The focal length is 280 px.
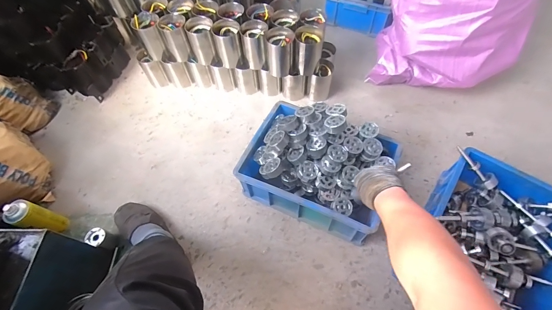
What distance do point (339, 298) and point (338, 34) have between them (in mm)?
1075

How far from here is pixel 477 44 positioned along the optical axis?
2.767ft

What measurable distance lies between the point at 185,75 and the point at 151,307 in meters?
0.918

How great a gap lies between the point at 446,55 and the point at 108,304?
104.2 cm

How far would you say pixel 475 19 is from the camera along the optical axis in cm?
79.3

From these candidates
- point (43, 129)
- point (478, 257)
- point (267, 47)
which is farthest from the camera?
point (43, 129)

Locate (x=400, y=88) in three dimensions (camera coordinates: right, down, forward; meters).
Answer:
(0.476, -0.254, 1.068)

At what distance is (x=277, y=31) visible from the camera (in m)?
0.902

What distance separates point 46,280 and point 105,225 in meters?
0.273

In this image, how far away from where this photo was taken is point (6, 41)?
895mm

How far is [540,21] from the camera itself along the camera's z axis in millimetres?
1205

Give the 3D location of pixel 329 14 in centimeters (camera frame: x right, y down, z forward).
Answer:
(23.4, -61.6, 122.9)

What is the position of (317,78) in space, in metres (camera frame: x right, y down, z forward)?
(0.145, -0.268, 0.986)

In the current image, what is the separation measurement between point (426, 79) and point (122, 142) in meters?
1.100

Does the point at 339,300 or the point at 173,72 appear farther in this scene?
the point at 173,72

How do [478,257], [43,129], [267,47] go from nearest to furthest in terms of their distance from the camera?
1. [478,257]
2. [267,47]
3. [43,129]

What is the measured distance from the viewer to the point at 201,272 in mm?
777

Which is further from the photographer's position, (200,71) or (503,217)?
(200,71)

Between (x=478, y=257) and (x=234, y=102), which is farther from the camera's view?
(x=234, y=102)

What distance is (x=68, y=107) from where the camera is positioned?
3.521 ft

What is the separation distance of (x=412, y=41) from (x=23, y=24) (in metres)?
1.235

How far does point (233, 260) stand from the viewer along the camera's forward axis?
0.787m

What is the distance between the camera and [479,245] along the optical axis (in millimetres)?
660
